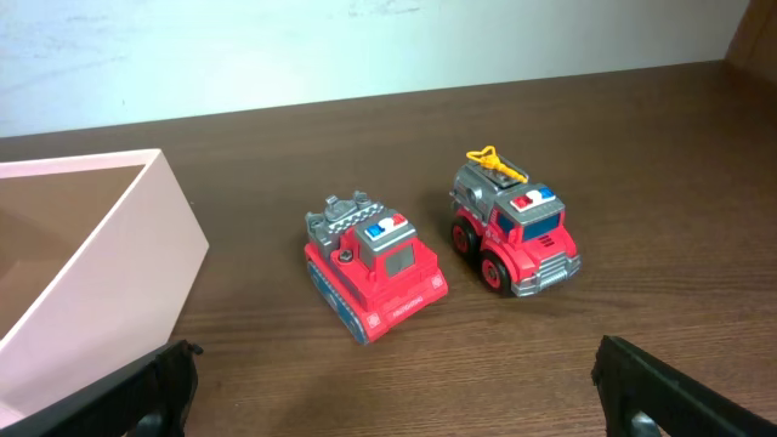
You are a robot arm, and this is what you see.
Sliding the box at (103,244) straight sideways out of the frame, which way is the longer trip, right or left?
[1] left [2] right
2
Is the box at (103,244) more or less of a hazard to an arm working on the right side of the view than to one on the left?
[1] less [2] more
1
